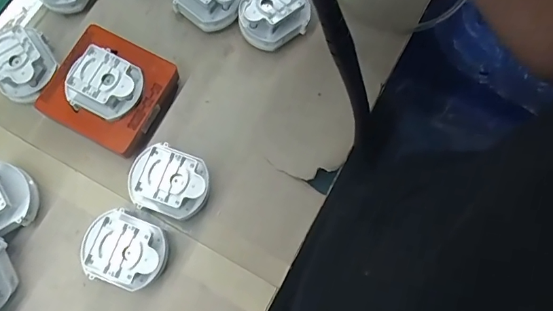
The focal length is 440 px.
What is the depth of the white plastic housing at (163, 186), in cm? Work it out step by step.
Endpoints: (130, 168), (208, 193)
Real size ≈ 7.3 cm
Size in pixels = √((208 - 130)² + (193 - 168)²) = 82 px
Distance = focal length × real size / size in pixels = 440 × 7.3 / 82 = 39.2 cm
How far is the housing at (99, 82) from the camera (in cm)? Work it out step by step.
Endpoints: (71, 66), (135, 105)
Real size ≈ 6.8 cm
Size in pixels = √((135 - 71)² + (105 - 66)²) = 75 px
Distance = focal length × real size / size in pixels = 440 × 6.8 / 75 = 39.9 cm
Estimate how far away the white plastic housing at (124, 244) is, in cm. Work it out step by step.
Endpoints: (80, 250), (168, 250)
Real size ≈ 7.6 cm
Size in pixels = 168 - 80 = 88 px
Distance = focal length × real size / size in pixels = 440 × 7.6 / 88 = 38.0 cm
